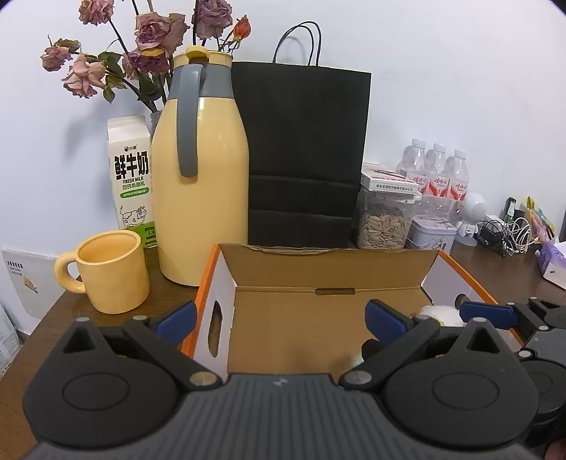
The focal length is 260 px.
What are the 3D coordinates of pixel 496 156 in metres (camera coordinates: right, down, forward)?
(0.608, -0.224, 0.534)

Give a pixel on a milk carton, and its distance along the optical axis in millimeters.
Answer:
(132,180), 377 millimeters

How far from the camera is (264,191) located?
45.5 cm

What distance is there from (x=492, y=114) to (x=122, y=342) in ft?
2.74

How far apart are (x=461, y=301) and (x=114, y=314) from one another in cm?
45.5

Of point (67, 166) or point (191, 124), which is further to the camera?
point (67, 166)

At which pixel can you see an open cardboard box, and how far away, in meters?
[328,268], 0.349 meters

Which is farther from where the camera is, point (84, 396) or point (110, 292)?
point (110, 292)

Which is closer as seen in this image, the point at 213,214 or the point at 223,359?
the point at 223,359

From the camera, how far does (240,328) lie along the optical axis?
0.29m

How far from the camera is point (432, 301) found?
343mm

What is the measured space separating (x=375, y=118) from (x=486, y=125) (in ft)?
1.14

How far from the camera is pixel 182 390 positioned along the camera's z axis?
0.06m

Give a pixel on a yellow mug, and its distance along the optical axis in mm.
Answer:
[113, 272], 260 mm

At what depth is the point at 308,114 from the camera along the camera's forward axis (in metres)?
0.40

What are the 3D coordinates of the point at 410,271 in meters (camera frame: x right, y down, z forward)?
(0.196, 0.052, 0.363)

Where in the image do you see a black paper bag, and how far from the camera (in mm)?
(304, 159), 435 mm

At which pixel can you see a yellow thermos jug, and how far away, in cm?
(201,197), 30.4 cm

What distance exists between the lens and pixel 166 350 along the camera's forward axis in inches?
2.79

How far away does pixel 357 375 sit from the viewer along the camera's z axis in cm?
6.1

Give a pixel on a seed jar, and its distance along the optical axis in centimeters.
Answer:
[385,222], 46.5 centimeters

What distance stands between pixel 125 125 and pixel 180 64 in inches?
6.53

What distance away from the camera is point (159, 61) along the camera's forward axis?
28.6 cm
